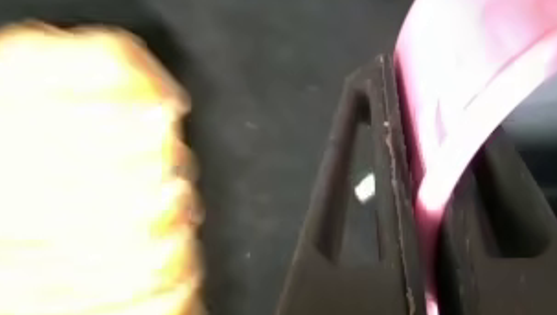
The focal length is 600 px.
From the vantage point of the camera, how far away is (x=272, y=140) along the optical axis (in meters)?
0.183

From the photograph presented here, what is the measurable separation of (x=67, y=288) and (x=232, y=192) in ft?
0.176

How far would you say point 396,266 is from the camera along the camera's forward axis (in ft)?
0.205

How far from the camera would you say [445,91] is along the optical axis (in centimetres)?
6.6

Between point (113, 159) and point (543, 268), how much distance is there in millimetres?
114

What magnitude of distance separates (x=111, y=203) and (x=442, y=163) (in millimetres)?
111

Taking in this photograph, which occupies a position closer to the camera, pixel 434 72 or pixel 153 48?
pixel 434 72

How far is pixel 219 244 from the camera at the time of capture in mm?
199

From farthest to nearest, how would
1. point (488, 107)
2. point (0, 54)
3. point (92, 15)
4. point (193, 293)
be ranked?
point (193, 293) > point (92, 15) > point (0, 54) > point (488, 107)

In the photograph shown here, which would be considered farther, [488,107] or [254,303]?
[254,303]

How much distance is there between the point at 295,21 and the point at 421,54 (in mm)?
90

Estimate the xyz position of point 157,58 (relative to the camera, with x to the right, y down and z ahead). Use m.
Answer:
(-0.034, -0.028, 0.170)

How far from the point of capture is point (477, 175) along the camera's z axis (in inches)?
2.96

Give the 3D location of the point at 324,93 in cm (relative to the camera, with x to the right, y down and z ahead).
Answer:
(1.4, -1.9, 17.6)

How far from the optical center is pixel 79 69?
147mm

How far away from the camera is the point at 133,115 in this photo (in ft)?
0.499

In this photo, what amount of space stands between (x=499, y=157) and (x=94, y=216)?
11.0 centimetres

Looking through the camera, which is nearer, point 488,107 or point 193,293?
point 488,107

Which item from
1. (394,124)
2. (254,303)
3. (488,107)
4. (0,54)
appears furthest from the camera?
(254,303)

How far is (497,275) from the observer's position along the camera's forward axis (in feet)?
0.199

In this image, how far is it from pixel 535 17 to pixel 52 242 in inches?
5.14

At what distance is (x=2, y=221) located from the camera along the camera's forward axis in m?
0.150

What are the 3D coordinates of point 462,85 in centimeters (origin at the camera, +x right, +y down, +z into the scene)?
(2.0, -0.8, 6.3)
